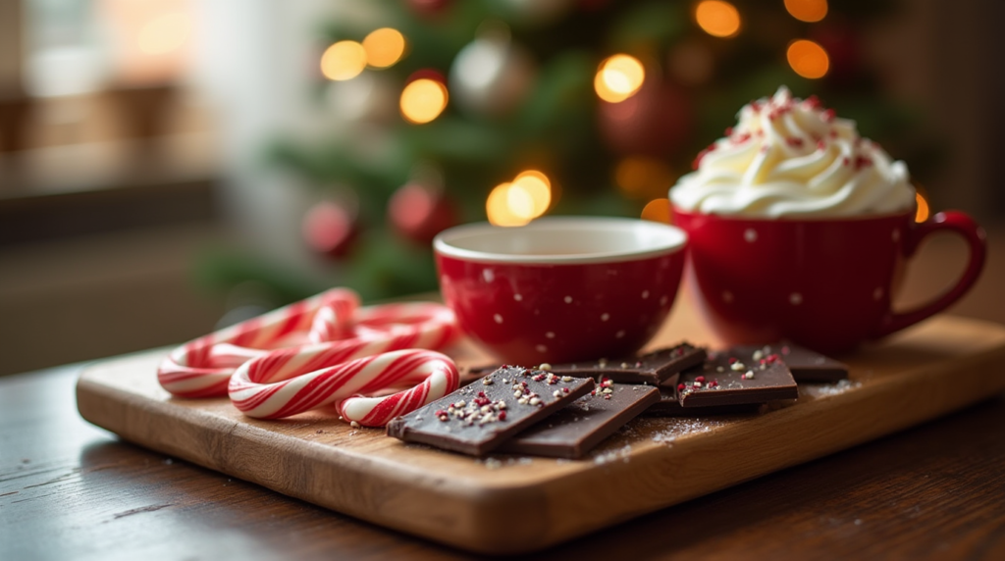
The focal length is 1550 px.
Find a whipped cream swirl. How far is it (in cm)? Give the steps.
Pixel: (793, 167)
Edges: (695, 165), (906, 169)
Apparent span = √((906 - 695)² + (169 - 165)²) = 211 px
Real span ≈ 9.5 cm
Distance from the camera = focal length · real span / apparent span = 1550 · 9.5 / 211 = 69.8 cm
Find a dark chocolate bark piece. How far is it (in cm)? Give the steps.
Pixel: (490, 410)
Edges: (391, 435), (592, 380)
Apparent span = √((592 - 391)² + (435 - 380)²) = 208 px
Real span ≈ 7.9 cm
Distance from the camera = focal length · real span / apparent span = 1550 · 7.9 / 208 = 58.9 cm
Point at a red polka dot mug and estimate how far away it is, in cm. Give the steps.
Pixel: (815, 275)
Edges: (688, 278), (980, 266)
Apparent span = √((980 - 688)² + (278 - 266)²) = 292 px
Real span ≈ 13.2 cm
Distance from the camera = focal length · real span / apparent span = 1550 · 13.2 / 292 = 70.1 cm
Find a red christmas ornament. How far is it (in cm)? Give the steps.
Pixel: (647, 121)
Edges: (600, 131), (689, 110)
Apparent span = √((689 - 600)² + (131 - 110)²) = 91 px
Real span ≈ 6.5 cm
Distance from the camera = focal length · real span / apparent span = 1550 · 6.5 / 91 = 110.7 cm
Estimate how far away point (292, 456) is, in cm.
59.7
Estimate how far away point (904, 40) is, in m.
1.500
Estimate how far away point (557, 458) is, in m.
0.566
